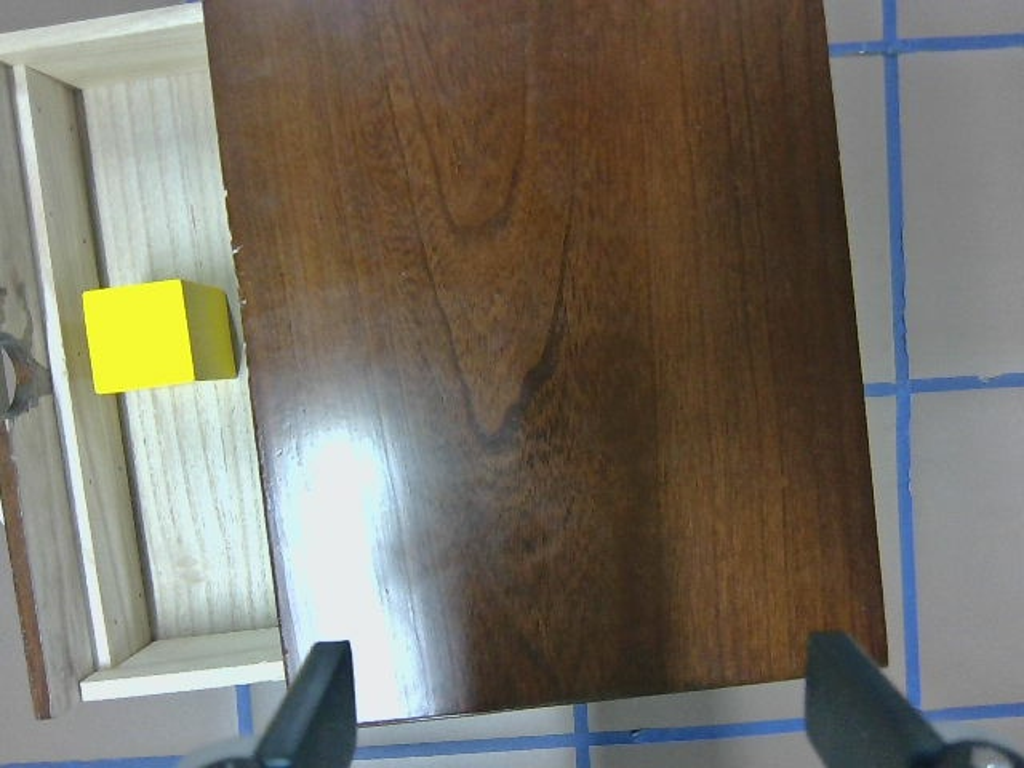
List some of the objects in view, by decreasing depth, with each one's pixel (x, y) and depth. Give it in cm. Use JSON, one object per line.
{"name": "yellow cube", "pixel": [164, 333], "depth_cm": 34.9}
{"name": "brown wooden cabinet", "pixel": [548, 319], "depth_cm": 31.1}

